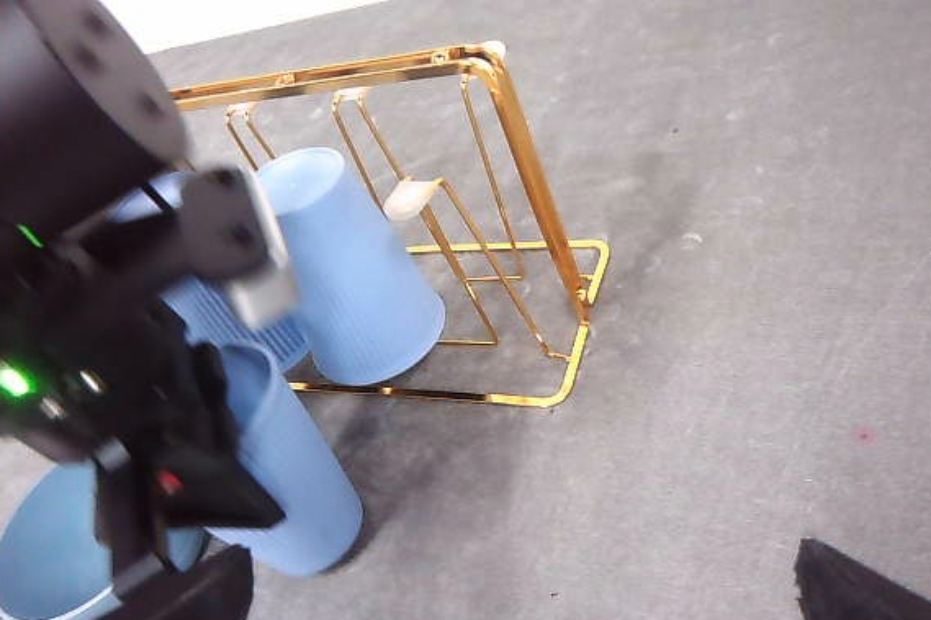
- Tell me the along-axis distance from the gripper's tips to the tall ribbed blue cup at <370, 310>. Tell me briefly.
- 26.9 cm more.
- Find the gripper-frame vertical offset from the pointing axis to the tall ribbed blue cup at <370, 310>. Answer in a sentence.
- You'd move 2.8 cm down.
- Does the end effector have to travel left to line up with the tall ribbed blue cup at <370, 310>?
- Yes.
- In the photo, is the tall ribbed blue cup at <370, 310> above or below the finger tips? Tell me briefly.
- In the photo, the tall ribbed blue cup at <370, 310> is above the finger tips.
